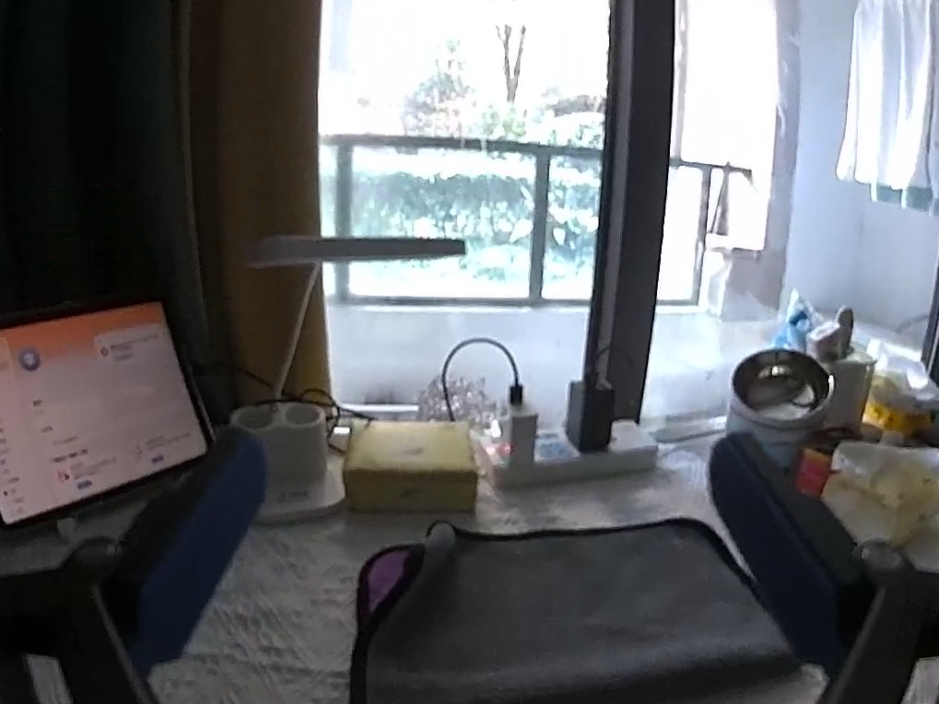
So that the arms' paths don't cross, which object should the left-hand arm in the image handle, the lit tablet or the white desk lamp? the lit tablet
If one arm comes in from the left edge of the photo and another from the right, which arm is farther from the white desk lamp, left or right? right
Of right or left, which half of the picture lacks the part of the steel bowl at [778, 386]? left
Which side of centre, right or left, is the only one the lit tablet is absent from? right
